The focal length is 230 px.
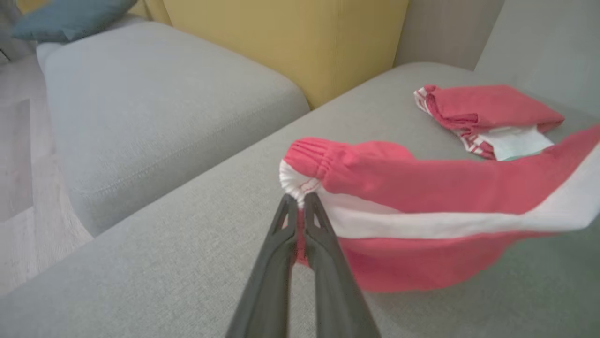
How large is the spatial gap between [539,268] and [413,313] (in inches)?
5.91

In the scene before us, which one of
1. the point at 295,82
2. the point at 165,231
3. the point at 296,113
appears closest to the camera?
the point at 165,231

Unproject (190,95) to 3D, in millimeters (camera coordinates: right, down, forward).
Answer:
(-253, -194, 525)

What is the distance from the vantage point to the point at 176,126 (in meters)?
0.465

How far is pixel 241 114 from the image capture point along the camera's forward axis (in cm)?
50.8

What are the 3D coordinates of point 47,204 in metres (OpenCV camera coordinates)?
(-0.950, 0.095, 0.812)

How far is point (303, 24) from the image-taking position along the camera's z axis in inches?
21.02

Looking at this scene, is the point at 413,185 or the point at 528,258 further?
the point at 528,258

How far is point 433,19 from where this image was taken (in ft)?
1.948

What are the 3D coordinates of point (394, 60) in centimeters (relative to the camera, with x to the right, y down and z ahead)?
(30.5, -38.3, 73.0)

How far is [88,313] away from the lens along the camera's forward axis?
0.714 feet

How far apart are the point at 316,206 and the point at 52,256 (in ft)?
3.258

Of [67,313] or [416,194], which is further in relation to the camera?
[67,313]

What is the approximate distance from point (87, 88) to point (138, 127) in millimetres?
317

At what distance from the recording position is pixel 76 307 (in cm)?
22.3

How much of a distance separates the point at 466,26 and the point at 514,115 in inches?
14.57

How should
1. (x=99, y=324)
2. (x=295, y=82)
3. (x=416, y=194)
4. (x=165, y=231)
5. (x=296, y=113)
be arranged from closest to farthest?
(x=416, y=194) → (x=99, y=324) → (x=165, y=231) → (x=296, y=113) → (x=295, y=82)

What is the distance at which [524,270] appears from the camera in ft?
0.725

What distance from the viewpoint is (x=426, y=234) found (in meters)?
0.105

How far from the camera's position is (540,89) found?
0.674m

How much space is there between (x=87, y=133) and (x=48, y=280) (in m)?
0.337

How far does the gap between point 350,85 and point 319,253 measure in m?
0.631

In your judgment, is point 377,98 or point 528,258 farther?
point 377,98
